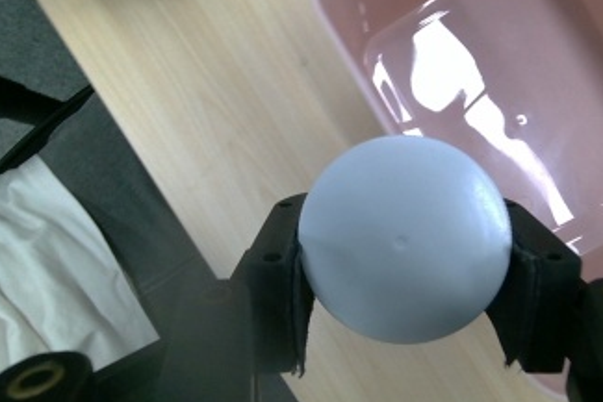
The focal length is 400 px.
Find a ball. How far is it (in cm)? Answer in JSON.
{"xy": [405, 225], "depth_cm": 8.0}
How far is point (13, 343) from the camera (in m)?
0.339
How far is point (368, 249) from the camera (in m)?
0.080
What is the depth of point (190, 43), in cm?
30.2
